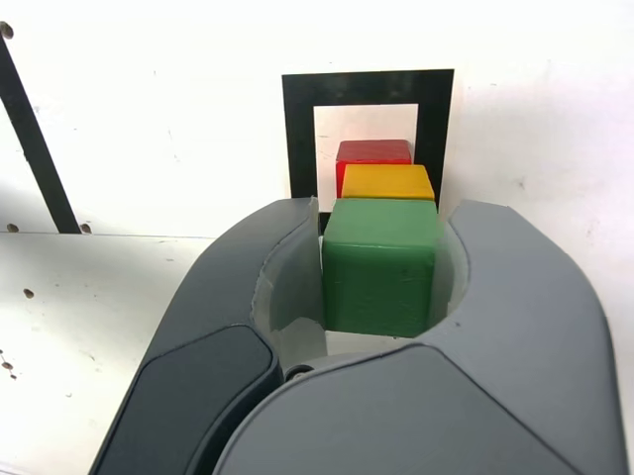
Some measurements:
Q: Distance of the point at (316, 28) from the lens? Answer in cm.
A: Approximately 21.1 centimeters.
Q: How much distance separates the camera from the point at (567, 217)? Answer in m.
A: 0.246 meters or so.
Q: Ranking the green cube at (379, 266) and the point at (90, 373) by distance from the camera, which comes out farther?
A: The point at (90, 373) is further.
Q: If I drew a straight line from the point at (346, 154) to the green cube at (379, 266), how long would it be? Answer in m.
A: ~0.113 meters
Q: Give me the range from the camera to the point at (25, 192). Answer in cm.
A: Depth: 28.8 centimeters.
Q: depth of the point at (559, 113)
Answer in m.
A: About 0.217 meters.
